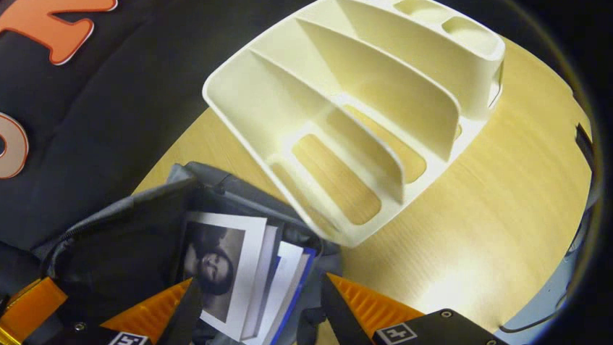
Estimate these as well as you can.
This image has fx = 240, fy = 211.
Input: So how far away from us is the surface at 236,64 in this picture?
Output: Roughly 24.7 centimeters
Input: What's the 3D distance the surface at 387,305 to the surface at 365,114?
Output: Roughly 31.6 centimeters
Input: What distance is the surface at 365,114 from the camera at?
Output: Roughly 35.4 centimeters
Input: Tell me the distance between the surface at 140,175 and the surface at 384,248.
Output: Roughly 66.1 centimeters
Input: From the surface at 389,48, how far is the surface at 236,64?
Output: Roughly 22.1 centimeters
